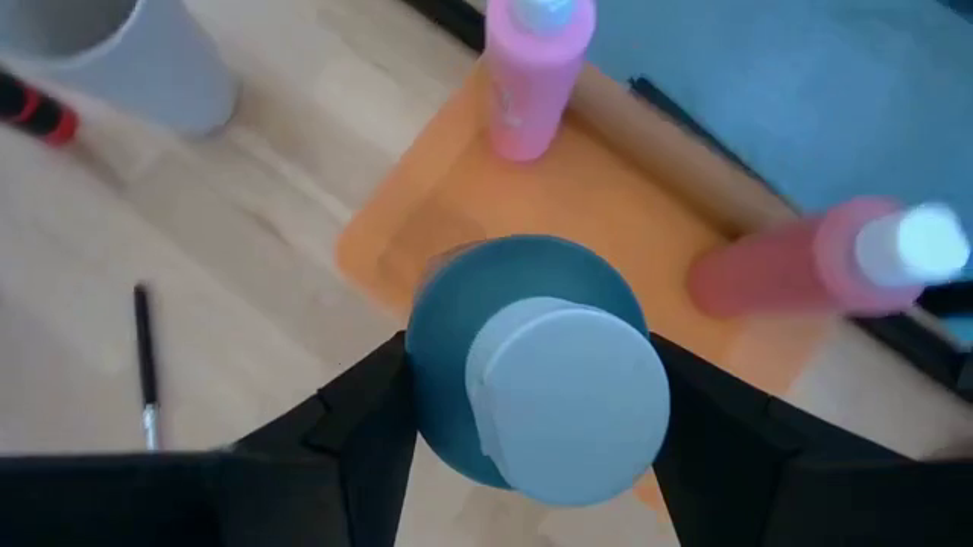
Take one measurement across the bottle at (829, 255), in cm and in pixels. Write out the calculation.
Real size ~ 4.4 cm
Edge pixels: (829, 210), (829, 310)
Size in the image = 310 - 210 = 100 px
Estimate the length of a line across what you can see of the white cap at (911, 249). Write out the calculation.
Real size ~ 2.9 cm
Edge pixels: (900, 211), (922, 285)
Size in the image = sqrt((922 - 900)**2 + (285 - 211)**2) = 77 px
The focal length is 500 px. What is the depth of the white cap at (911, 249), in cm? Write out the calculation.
Distance = focal length * real size / size in the image = 500 * 2.9 / 77 = 18.8 cm
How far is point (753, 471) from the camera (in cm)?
6.4
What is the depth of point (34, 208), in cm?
34.6
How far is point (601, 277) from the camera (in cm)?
9.1
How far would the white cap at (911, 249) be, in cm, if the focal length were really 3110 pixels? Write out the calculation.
Distance = focal length * real size / size in the image = 3110 * 2.9 / 77 = 117.1 cm
